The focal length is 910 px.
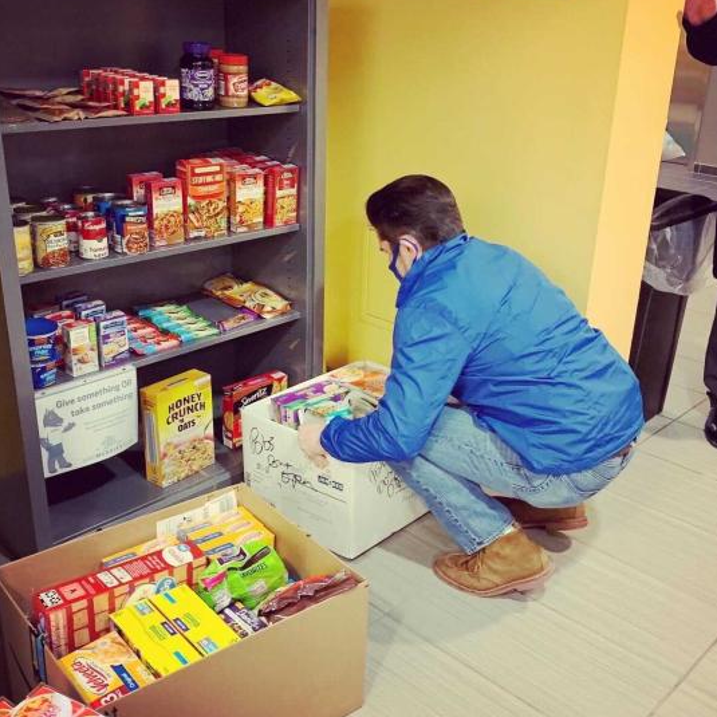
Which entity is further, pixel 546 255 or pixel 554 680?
pixel 546 255

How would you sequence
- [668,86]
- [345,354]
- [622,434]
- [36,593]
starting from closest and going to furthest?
[36,593] < [622,434] < [668,86] < [345,354]

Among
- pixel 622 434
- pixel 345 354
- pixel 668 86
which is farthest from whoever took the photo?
pixel 345 354

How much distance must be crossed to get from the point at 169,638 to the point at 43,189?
1314mm

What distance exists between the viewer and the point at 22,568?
1.85m

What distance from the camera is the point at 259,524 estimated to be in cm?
217

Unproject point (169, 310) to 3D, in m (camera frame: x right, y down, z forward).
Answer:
(-0.57, -0.15, 2.75)

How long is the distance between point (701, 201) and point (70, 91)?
2.02m

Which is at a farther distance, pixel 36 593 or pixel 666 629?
pixel 666 629

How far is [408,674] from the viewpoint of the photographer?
2046mm

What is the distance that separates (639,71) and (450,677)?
1.62m

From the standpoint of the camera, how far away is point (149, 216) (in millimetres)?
2452

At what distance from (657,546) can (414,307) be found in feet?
3.69

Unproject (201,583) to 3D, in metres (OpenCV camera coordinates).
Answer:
(-0.34, 0.49, 1.95)

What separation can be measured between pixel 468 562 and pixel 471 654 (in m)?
0.30

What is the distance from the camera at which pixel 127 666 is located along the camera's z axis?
5.52 ft

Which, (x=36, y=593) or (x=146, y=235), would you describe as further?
(x=146, y=235)

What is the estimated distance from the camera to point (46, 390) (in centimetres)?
228

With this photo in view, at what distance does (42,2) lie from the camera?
229 cm

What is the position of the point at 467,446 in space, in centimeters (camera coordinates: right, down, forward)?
(26, 22, 220)

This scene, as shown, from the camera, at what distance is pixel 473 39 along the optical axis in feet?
8.58

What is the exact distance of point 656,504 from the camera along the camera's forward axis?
277cm

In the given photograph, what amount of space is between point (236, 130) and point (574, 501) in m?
1.55
